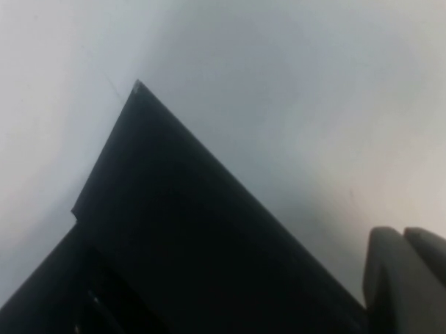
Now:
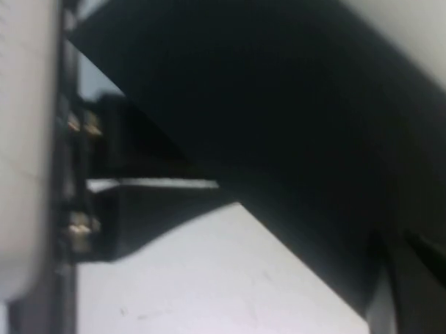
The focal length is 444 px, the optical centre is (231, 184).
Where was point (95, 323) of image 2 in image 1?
out of view
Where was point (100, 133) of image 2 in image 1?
moved
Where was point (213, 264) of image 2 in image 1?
out of view
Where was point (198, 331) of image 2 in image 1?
out of view
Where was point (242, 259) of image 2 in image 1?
out of view
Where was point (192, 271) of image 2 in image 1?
out of view
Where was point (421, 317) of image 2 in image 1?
on the gripper
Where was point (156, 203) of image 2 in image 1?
out of view
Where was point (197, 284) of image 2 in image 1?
out of view
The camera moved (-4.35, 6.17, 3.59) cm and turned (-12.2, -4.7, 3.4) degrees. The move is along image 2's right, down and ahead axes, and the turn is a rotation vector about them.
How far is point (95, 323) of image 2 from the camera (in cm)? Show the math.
Same point in image 1: out of view, so can't triangulate
Depth: about 26.6 cm
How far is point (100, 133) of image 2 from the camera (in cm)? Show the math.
Same point in image 1: it moved, so can't triangulate
Depth: about 15.7 cm
